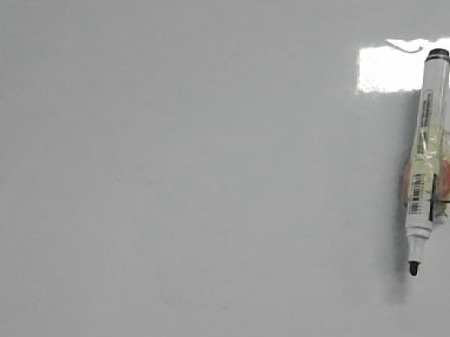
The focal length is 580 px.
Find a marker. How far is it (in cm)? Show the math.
Position in the image: (430, 115)
Opposite edges: (414, 275), (436, 48)
Size in the image = √((436 − 414)² + (275 − 48)²) = 228 px
Physical size ≈ 13.8 cm
Distance from the camera = focal length × physical size / size in the image = 580 × 13.8 / 228 = 35.1 cm
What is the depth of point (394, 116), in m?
0.36
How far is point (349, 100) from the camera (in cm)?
36.8
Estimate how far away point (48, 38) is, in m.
0.40
